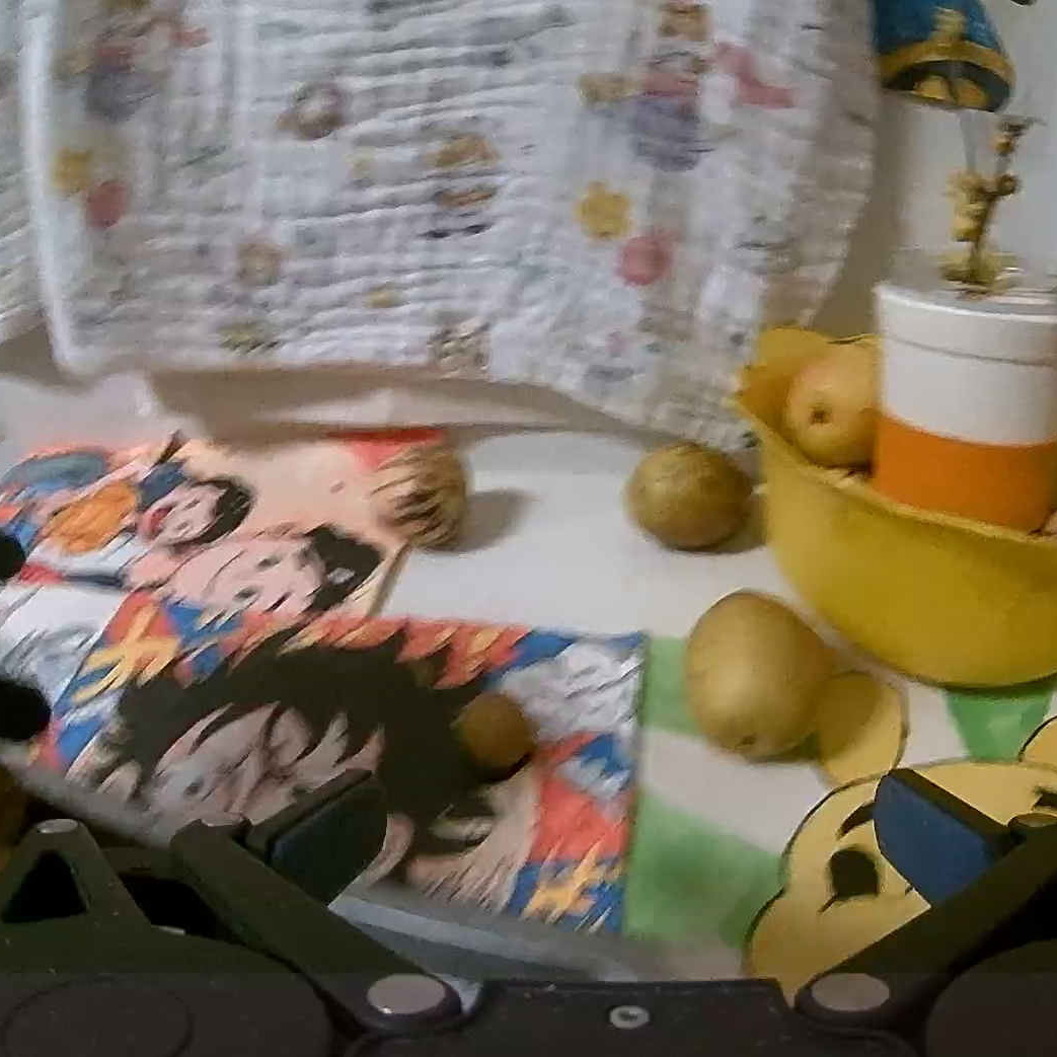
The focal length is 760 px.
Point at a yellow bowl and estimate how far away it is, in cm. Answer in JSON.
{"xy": [956, 595], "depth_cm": 24.6}
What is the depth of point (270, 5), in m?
0.27
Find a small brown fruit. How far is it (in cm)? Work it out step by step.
Pixel: (496, 732)
Endpoints: (469, 702), (522, 764)
Apparent size = √((522 - 469)² + (764 - 702)²) = 82 px
Real size ≈ 2.9 cm
Distance = focal length · real size / apparent size = 760 · 2.9 / 82 = 26.9 cm
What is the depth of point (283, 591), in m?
0.35
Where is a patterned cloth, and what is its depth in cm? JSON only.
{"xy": [420, 149], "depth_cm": 32.1}
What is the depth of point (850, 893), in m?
0.23
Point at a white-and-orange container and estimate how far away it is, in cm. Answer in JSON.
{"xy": [970, 402], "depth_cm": 24.7}
